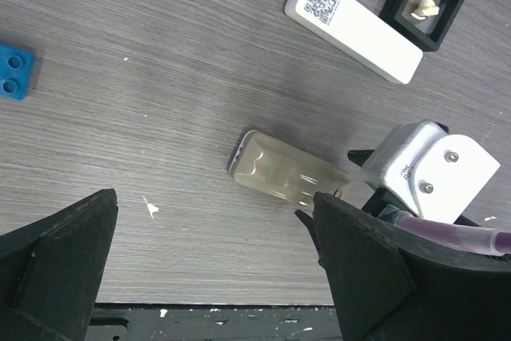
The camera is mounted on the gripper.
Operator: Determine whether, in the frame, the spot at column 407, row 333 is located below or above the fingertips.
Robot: Below.
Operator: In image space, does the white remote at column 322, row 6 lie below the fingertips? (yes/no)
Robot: No.
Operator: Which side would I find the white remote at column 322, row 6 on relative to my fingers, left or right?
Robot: Right.
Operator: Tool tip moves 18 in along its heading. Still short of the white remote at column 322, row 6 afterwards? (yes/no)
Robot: No.
